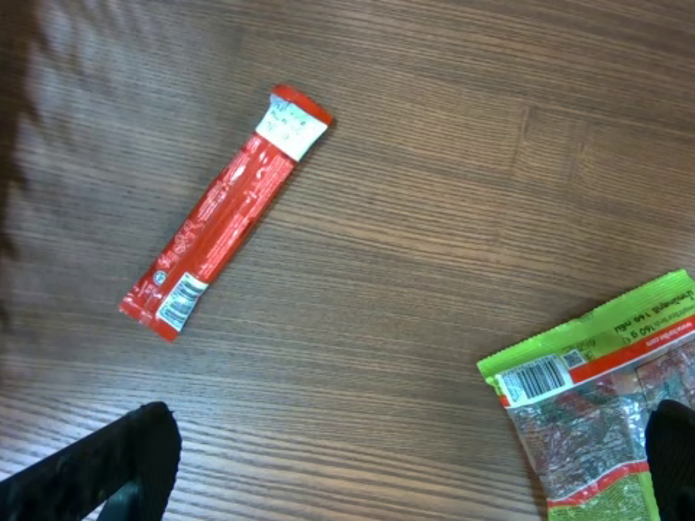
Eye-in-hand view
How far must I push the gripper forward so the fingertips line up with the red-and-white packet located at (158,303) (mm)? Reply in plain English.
The red-and-white packet: 146mm.
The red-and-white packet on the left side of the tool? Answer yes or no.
Yes
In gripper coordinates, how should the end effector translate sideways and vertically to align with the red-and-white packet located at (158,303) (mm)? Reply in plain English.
The gripper should go 139mm left and 60mm down.
